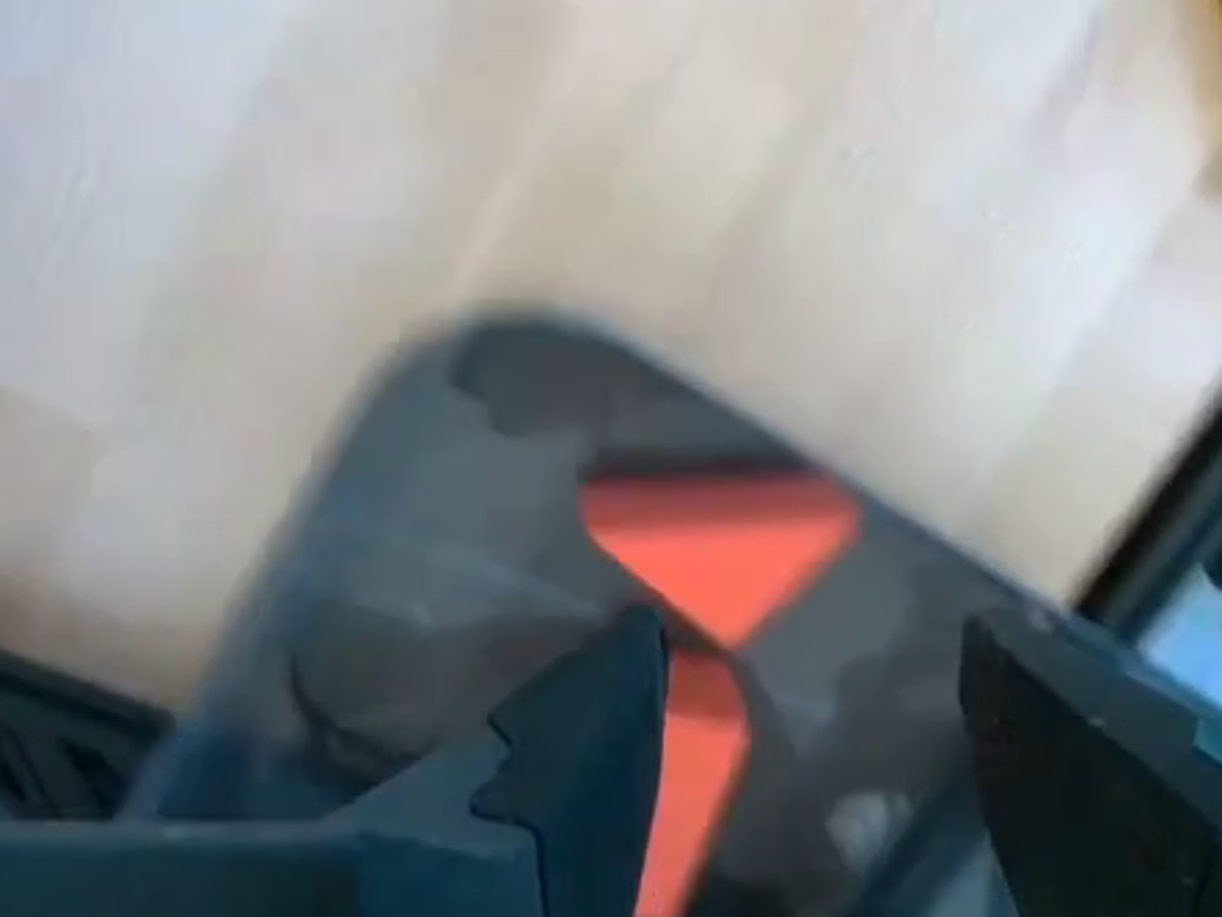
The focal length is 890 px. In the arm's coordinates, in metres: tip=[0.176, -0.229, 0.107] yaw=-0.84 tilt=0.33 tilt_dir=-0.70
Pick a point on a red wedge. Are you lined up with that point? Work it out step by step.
Red wedge: at (722, 541)
Where the gripper would land: (602, 434)
Offset right in the picture ≈ 0.018 m
Offset up in the picture ≈ -0.017 m
Picture right, in the arm's axes = (cos(yaw), sin(yaw)) = (cos(-0.84), sin(-0.84)) = (0.667, -0.745)
Picture up, in the arm's axes = (-sin(yaw), cos(yaw)) = (0.745, 0.667)
Move = offset right × picture right + offset up × picture up = 0.018 × (0.667, -0.745) + (-0.017) × (0.745, 0.667) = (-0.001, -0.025) m
Goal = tip + move = (0.176, -0.229) + (-0.001, -0.025) = (0.175, -0.254) m
Distance to move = √((-0.001)² + (-0.025)²) = 0.025 m
Lined up (within 0.02 m)? 0.025 ≥ 0.02, so no
